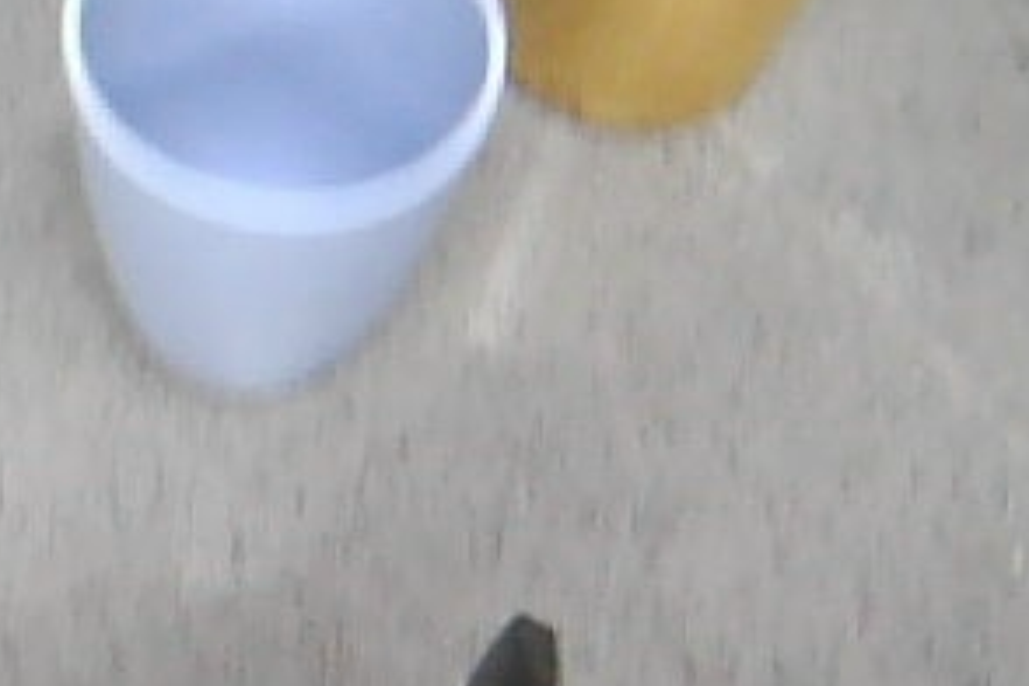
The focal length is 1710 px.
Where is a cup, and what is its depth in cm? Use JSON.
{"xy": [285, 26], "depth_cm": 35.2}
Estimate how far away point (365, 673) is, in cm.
36.7
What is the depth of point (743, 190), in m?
0.42
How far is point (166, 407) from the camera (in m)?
0.39
